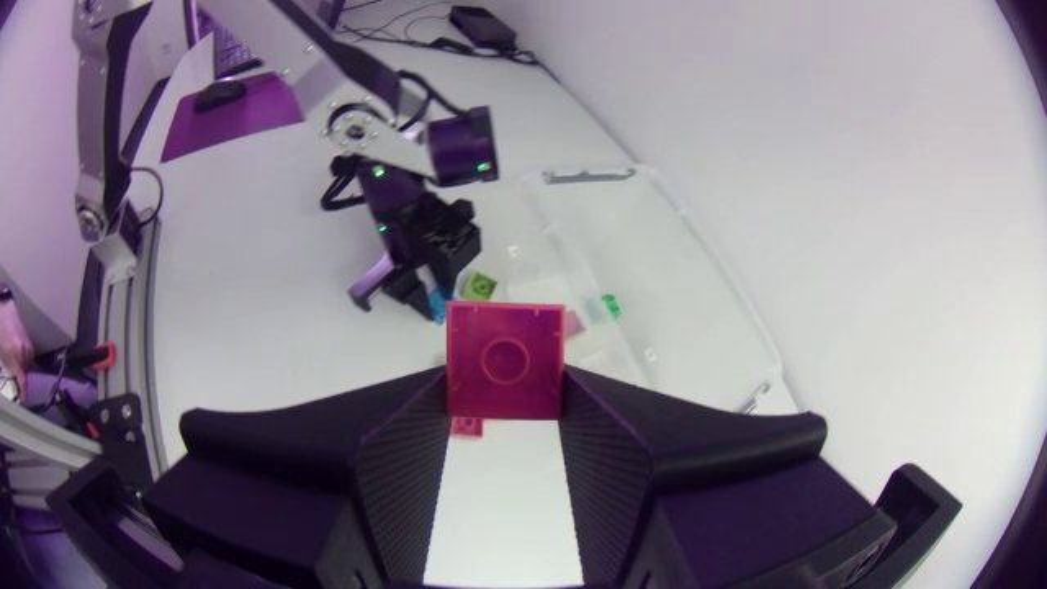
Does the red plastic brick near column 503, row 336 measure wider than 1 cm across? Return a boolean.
True
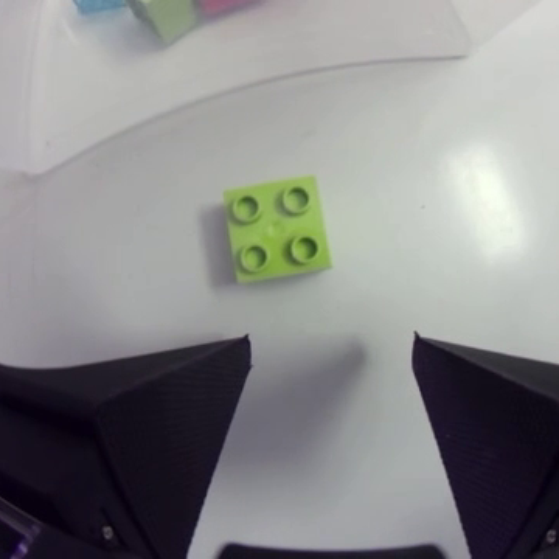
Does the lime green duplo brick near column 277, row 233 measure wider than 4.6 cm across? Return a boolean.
False
